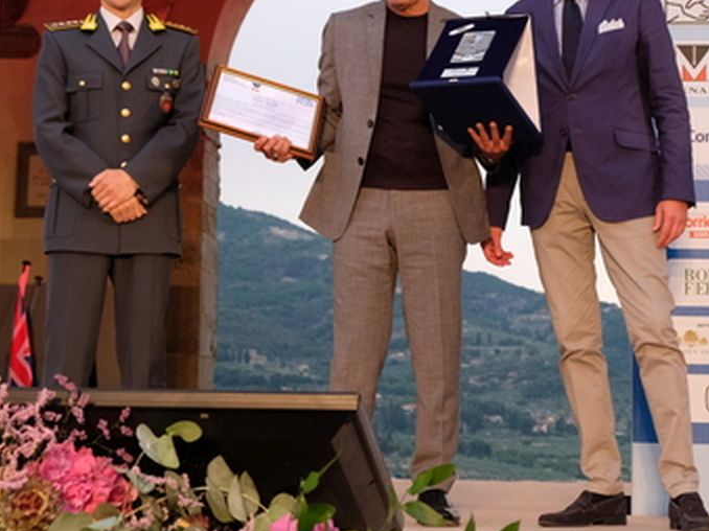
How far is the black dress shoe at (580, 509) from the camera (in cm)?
500.6
